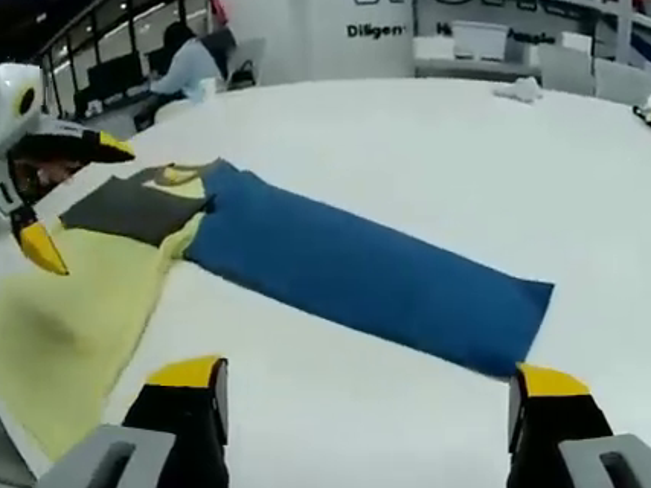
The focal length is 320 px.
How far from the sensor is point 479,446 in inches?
5.10

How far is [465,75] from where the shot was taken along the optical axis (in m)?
2.012

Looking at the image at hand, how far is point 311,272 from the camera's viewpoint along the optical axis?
0.842ft

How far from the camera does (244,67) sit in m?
2.109

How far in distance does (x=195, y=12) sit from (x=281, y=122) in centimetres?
355.9

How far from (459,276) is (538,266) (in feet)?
0.238

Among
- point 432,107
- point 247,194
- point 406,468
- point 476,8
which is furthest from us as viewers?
point 476,8

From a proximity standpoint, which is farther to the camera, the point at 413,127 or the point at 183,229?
the point at 413,127

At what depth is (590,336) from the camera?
15.8 cm

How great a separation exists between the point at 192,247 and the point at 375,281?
7.07 inches

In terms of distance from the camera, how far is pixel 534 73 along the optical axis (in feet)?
5.047

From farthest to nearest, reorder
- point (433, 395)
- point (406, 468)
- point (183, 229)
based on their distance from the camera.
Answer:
point (183, 229), point (433, 395), point (406, 468)

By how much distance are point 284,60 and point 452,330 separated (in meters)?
2.667

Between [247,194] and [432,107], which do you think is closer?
[247,194]

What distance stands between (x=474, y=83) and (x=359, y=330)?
0.971 metres

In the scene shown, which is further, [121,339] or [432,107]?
[432,107]

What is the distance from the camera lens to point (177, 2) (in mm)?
2777

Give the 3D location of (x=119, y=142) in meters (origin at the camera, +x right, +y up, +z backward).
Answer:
(-0.230, 0.104, -0.290)

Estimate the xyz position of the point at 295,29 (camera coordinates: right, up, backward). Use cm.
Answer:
(-29.3, 170.8, -218.4)

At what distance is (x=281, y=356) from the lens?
0.653 feet

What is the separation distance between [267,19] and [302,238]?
261.3cm

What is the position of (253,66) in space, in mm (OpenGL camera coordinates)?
(-554, 1270, -2056)

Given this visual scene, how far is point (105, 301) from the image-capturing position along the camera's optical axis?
10.08 inches
